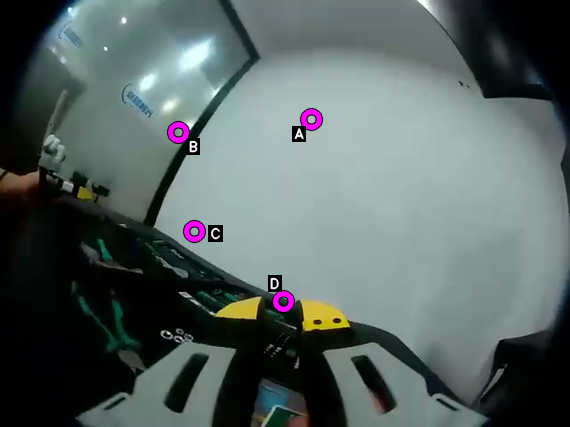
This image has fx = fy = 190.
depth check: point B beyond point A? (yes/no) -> Yes.
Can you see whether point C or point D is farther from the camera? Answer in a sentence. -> Point C is the farther one.
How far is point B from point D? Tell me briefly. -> Approximately 1061 mm.
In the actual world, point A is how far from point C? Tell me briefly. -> 758 mm or so.
